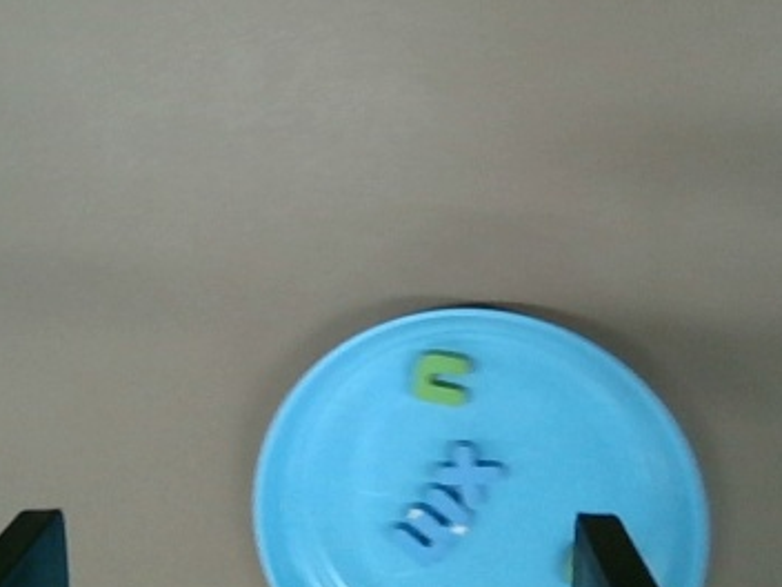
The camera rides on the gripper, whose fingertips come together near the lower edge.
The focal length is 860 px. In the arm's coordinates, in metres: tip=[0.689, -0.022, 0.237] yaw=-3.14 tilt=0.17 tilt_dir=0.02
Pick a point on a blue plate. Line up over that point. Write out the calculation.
Blue plate: pixel (434, 461)
Going straight down, the gripper lands at: (438, 329)
Offset right in the picture ≈ -0.004 m
Offset up in the picture ≈ -0.065 m
Picture right, in the arm's axes = (cos(yaw), sin(yaw)) = (cos(-3.14), sin(-3.14)) = (-1.000, -0.002)
Picture up, in the arm's axes = (-sin(yaw), cos(yaw)) = (0.002, -1.000)
Move = offset right · picture right + offset up · picture up = -0.004 · (-1.000, -0.002) + (-0.065) · (0.002, -1.000) = (0.004, 0.065) m
New position = tip + move = (0.689, -0.022) + (0.004, 0.065) = (0.693, 0.043) m
Length of the move = √(0.004² + 0.065²) = 0.065 m
Lined up before moving (within 0.02 m)? 0.065 ≥ 0.02, so no
